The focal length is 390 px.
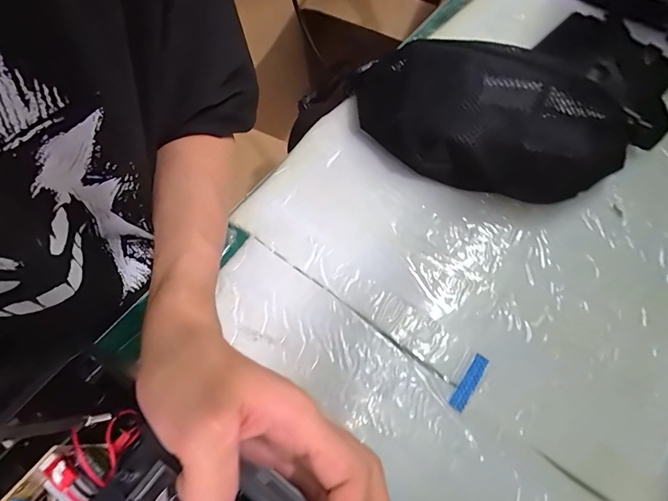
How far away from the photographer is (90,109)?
216 millimetres

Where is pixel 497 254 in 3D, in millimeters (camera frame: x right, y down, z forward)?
(154, 3, 368)

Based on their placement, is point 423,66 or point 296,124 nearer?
point 423,66

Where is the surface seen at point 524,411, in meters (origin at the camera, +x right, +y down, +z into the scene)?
(0.149, 0.126, 0.307)

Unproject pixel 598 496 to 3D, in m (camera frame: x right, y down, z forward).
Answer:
(0.195, 0.181, 0.289)

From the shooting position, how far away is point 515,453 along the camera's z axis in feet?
0.975

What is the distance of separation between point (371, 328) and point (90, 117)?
246 millimetres

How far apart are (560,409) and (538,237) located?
156mm

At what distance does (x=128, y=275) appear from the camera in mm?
327

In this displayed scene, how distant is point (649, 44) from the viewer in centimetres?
50.4

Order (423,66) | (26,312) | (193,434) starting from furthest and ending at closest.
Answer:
(423,66) > (26,312) > (193,434)

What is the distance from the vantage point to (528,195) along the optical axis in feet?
1.198

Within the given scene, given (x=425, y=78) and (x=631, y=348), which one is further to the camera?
(x=425, y=78)

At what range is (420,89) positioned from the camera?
39.4 centimetres

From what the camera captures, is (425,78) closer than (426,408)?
No

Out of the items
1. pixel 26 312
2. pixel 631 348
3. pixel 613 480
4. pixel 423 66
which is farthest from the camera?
pixel 423 66

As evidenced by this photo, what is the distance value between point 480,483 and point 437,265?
174mm

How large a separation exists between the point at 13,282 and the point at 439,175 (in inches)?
13.85

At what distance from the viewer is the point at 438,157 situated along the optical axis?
38.0 centimetres

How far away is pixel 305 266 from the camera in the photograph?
35.4 centimetres

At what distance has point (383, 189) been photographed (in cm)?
39.1

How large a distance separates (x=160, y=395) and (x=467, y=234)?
0.301 m

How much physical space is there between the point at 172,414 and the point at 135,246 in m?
0.214
